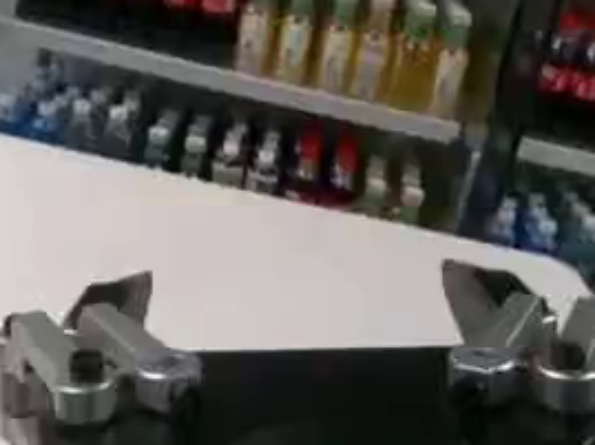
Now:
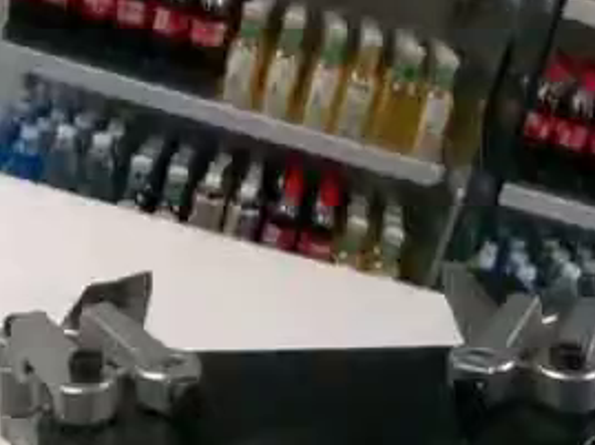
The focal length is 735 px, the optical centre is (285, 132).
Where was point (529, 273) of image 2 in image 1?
[549, 226]
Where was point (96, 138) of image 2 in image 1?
[112, 112]
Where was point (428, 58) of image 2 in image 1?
[439, 16]
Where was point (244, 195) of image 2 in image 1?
[262, 162]
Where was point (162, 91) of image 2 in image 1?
[177, 62]
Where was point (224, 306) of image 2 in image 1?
[253, 260]
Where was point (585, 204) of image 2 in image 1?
out of view
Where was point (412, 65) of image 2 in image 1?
[424, 23]
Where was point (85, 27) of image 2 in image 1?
[96, 1]
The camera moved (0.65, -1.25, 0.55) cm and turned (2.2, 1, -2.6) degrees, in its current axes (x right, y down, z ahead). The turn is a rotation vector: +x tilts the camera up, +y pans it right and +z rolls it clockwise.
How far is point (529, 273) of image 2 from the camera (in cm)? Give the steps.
In image 1: (549, 226)
Lens distortion: small
With the camera's turn undone = (549, 226) rotated by (-2.2, -1, 2.6) degrees = (531, 266)
Disparity in y = 266 - 273 = -7 px, too small to triangulate
Depth by eye: about 140.8 cm
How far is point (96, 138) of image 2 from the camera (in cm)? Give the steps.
In image 1: (112, 112)
Lens distortion: small
With the camera's turn undone = (112, 112) rotated by (-2.2, -1, 2.6) degrees = (99, 132)
Disparity in y = 132 - 138 = -6 px, too small to triangulate
Depth by eye: about 140.3 cm
